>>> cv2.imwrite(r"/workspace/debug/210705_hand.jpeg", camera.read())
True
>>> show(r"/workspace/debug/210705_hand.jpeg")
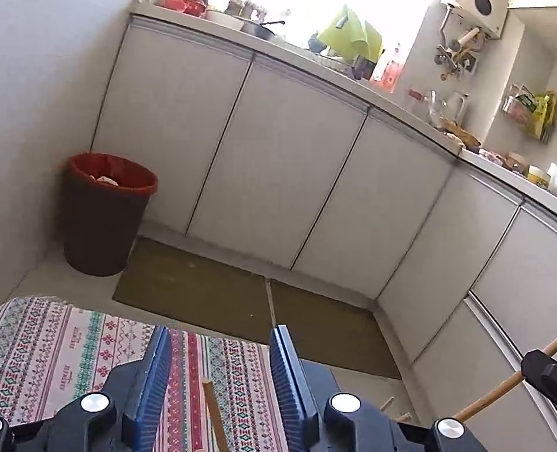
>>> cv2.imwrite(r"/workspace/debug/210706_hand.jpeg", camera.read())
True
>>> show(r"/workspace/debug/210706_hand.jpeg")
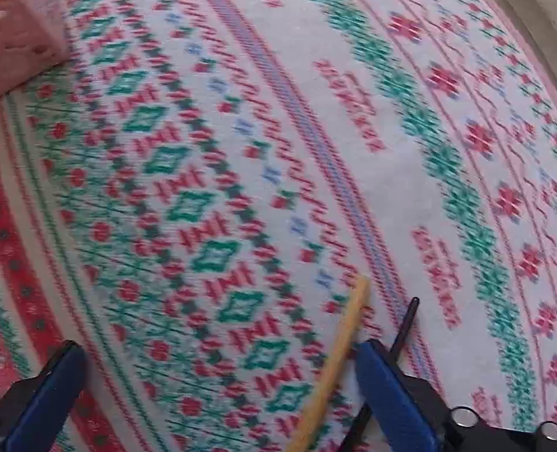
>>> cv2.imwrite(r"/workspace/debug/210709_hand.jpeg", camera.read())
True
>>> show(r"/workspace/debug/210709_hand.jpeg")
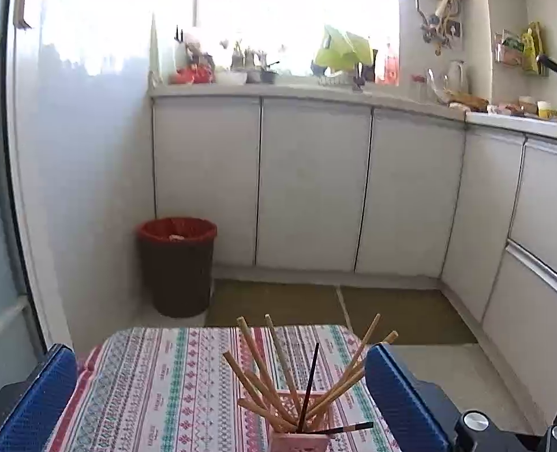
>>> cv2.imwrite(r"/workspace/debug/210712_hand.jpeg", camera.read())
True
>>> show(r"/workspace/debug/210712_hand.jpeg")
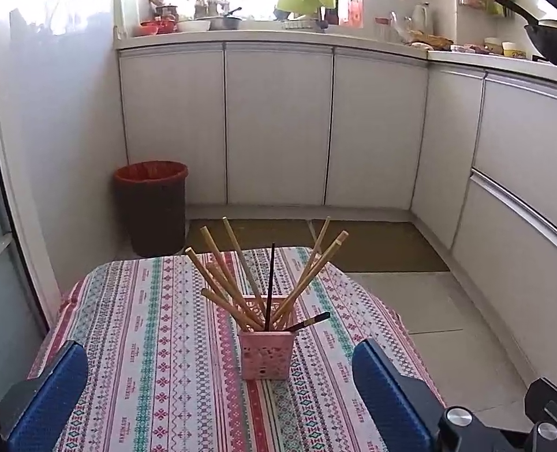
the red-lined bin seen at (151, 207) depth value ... 112.5 centimeters
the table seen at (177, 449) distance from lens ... 35.1 centimeters
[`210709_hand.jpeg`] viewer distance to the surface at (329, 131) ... 124.1 centimeters
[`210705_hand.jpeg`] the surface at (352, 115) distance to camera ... 109.4 centimeters
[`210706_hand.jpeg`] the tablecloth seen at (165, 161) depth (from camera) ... 10.0 centimeters
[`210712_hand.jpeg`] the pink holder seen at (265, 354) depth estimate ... 44.5 centimeters
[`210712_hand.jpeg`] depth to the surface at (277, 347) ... 44.0 centimeters
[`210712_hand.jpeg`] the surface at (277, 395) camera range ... 44.6 centimeters
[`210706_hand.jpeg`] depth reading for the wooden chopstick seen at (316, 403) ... 9.6 centimeters
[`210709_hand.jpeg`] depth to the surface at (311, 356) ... 62.9 centimeters
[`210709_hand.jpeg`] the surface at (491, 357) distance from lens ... 100.1 centimeters
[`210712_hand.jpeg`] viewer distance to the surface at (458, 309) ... 104.0 centimeters
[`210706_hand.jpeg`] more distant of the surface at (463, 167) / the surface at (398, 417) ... the surface at (463, 167)
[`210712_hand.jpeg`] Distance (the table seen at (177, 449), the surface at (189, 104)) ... 117.3 centimeters
